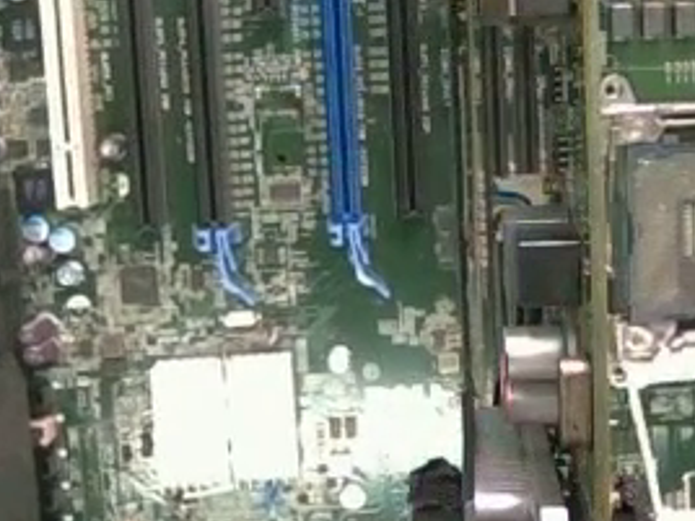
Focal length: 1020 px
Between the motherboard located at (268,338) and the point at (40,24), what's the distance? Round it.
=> 12 centimetres
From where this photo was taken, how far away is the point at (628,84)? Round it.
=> 32 centimetres
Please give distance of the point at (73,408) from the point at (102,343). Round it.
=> 2 centimetres
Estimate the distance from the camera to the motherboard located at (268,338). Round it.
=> 34 centimetres
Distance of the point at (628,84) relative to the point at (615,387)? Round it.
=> 10 centimetres
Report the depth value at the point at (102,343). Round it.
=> 34 centimetres
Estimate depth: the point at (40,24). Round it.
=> 32 centimetres
